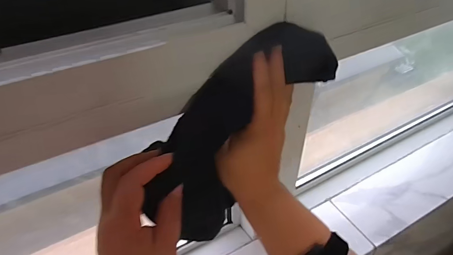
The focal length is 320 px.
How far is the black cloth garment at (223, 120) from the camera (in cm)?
34.4
